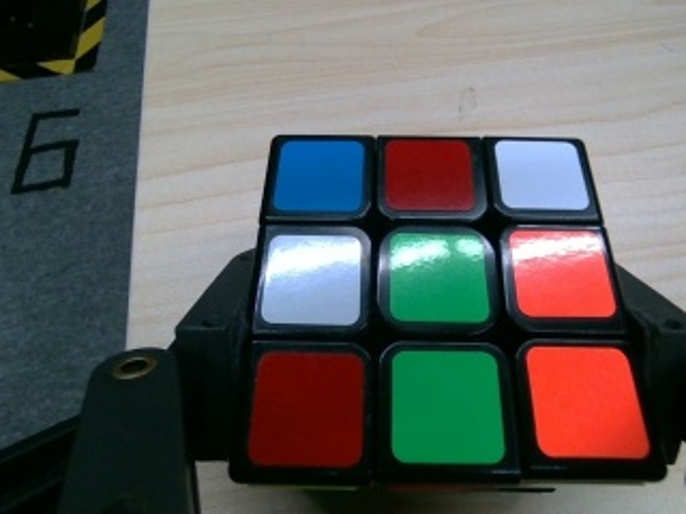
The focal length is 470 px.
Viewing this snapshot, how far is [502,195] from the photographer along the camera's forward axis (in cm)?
6.8

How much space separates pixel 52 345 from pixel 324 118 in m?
0.814

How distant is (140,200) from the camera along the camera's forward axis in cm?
14.7

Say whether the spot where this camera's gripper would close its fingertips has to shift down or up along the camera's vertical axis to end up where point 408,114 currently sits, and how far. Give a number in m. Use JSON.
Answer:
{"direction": "up", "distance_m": 0.055}

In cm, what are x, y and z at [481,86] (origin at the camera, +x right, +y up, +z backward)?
(5.0, 6.1, -16.3)

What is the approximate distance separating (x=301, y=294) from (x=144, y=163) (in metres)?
0.111

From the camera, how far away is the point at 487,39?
0.174 m

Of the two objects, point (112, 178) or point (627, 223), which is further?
point (112, 178)

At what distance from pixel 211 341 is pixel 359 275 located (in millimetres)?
25

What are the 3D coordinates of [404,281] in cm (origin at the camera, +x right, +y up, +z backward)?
(0.9, -0.3, -6.4)

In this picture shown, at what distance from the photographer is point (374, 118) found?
0.518 feet

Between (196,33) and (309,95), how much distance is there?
5.6 centimetres

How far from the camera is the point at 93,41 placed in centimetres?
114.2

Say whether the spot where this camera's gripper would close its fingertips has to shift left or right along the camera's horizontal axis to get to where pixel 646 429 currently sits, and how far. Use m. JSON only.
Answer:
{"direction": "right", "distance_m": 0.018}

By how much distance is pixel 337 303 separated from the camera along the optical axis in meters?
0.064

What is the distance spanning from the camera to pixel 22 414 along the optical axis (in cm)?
74.9

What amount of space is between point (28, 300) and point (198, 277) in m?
0.862

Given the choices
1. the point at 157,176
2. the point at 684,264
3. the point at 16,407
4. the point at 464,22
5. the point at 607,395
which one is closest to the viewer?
the point at 607,395

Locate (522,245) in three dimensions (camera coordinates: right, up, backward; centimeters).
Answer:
(2.6, 0.2, -6.5)

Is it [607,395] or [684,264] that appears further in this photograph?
[684,264]

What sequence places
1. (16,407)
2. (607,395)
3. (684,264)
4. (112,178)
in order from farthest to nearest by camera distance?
(112,178) → (16,407) → (684,264) → (607,395)

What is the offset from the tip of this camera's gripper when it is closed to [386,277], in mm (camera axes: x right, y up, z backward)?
(-12, 4, 47)

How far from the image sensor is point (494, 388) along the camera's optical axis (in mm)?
57

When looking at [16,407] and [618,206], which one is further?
[16,407]

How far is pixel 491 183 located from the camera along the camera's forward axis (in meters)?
0.069

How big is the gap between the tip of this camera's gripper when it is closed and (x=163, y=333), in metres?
0.069

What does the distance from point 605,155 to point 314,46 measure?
0.366 ft
